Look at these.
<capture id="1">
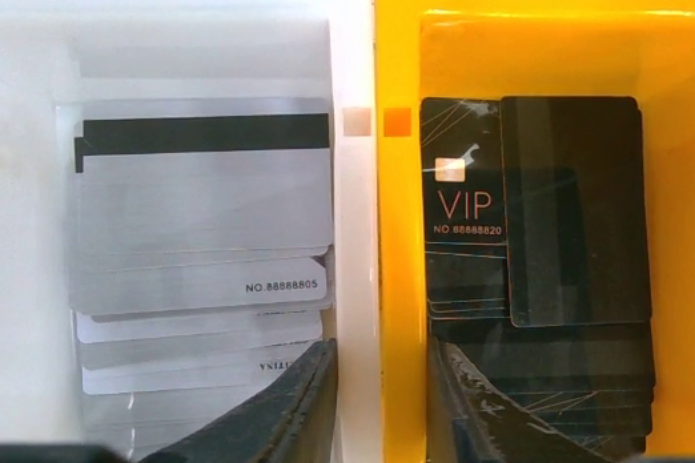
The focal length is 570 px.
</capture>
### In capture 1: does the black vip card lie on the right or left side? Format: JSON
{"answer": "right"}

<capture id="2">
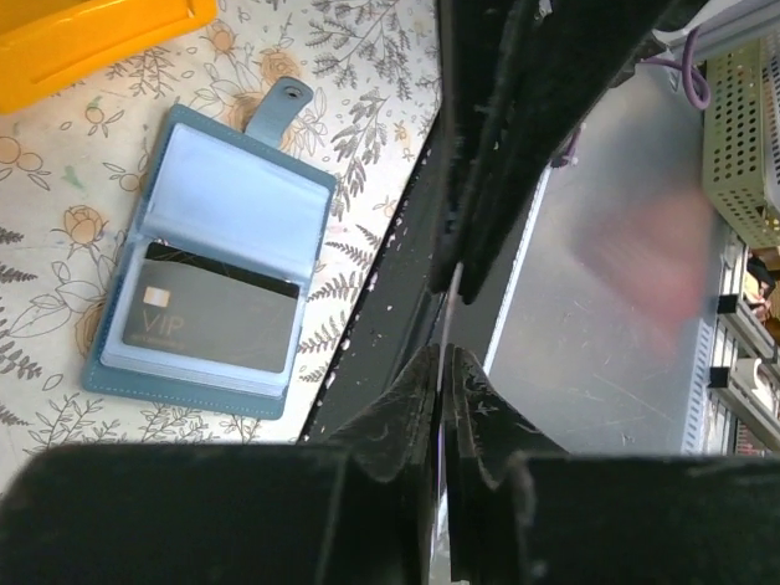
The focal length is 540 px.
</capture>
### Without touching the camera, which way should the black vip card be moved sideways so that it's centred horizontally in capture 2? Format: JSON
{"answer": "right"}

